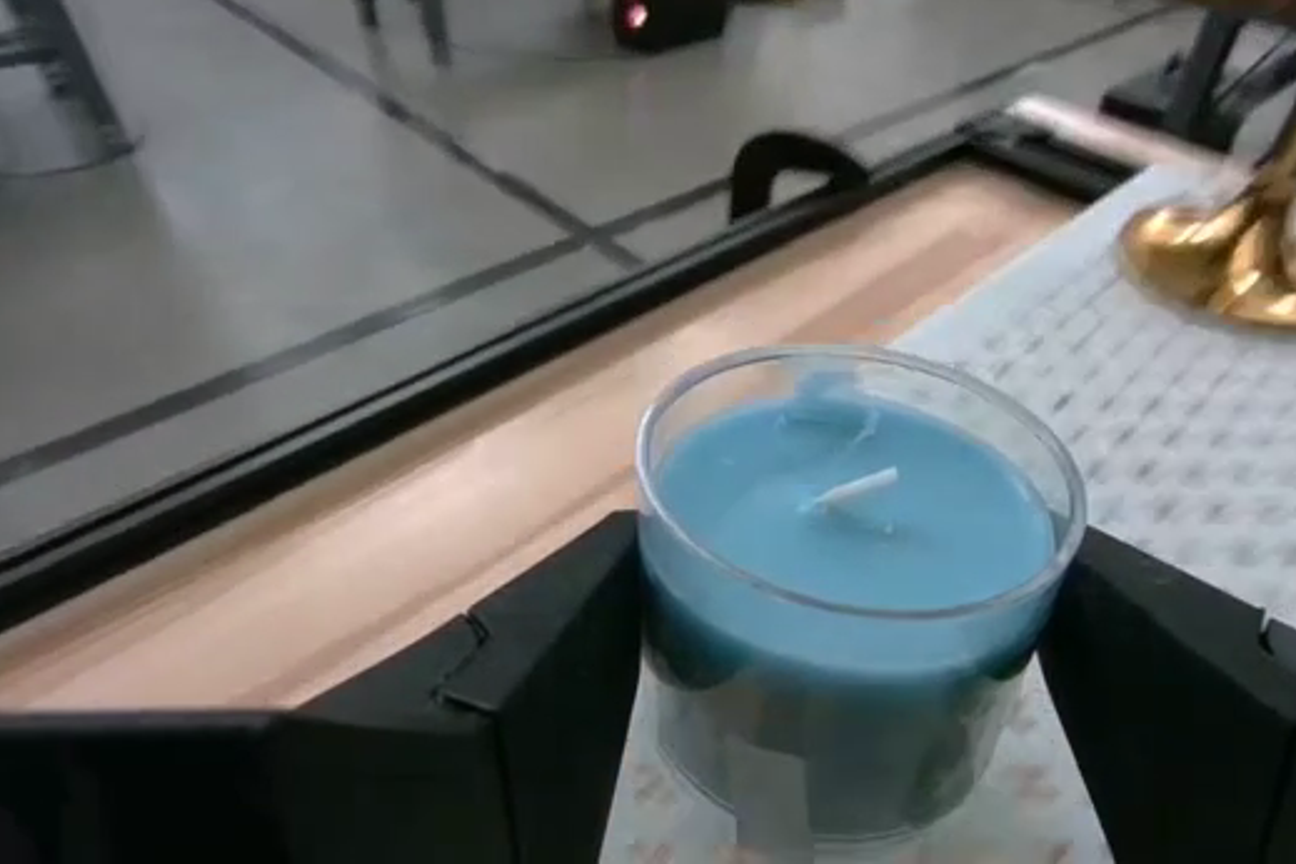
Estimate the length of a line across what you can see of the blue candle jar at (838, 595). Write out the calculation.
Real size ≈ 4.4 cm
Opposite edges: (648, 595), (1052, 595)
Apparent size = 1052 − 648 = 404 px
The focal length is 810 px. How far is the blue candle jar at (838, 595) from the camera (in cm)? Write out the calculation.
Distance = focal length × real size / apparent size = 810 × 4.4 / 404 = 8.8 cm
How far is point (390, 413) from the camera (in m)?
0.378
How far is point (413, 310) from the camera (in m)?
1.914
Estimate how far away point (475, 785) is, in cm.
5.7
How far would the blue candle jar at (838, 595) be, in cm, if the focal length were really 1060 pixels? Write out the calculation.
Distance = focal length × real size / apparent size = 1060 × 4.4 / 404 = 11.5 cm
